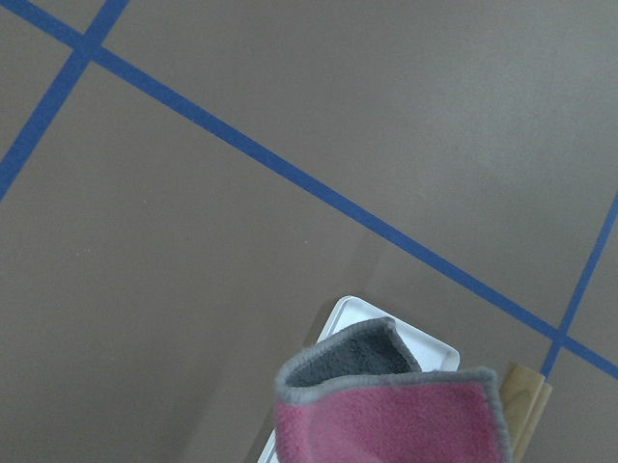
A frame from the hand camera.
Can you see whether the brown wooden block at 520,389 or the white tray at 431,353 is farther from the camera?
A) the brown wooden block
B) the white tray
B
